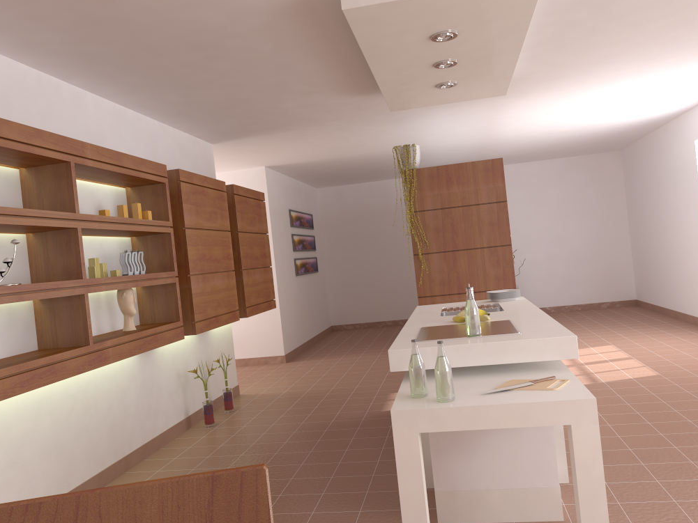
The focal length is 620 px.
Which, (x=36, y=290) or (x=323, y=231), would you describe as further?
(x=323, y=231)

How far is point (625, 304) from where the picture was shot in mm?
9920

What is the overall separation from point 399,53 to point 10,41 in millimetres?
2030

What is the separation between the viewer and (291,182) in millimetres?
9013

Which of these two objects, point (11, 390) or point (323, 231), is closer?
point (11, 390)

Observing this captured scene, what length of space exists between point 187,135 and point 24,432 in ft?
10.3

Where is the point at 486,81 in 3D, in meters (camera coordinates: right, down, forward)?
(0.96, -1.26, 4.31)

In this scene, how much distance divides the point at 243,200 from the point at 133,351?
2.44 meters

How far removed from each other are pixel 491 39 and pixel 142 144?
2703 millimetres

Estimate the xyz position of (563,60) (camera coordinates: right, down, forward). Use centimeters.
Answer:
(156, -146, 449)

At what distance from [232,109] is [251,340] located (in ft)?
12.2

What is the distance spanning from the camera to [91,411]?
3731 millimetres

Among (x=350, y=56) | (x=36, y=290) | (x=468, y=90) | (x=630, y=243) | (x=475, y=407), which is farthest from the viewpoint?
(x=630, y=243)

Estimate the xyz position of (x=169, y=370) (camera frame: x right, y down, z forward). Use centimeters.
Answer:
(-138, 84, 475)

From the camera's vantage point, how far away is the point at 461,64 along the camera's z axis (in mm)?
3839

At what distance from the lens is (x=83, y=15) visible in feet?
9.51

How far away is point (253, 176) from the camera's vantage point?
25.7 feet

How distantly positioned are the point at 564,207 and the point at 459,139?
3.54m

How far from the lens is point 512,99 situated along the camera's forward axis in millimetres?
5561

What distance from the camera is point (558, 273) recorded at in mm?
10094

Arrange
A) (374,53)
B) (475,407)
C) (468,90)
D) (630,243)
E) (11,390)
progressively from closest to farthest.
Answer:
1. (475,407)
2. (11,390)
3. (374,53)
4. (468,90)
5. (630,243)

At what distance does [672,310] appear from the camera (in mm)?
8227

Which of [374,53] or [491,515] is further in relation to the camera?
[374,53]
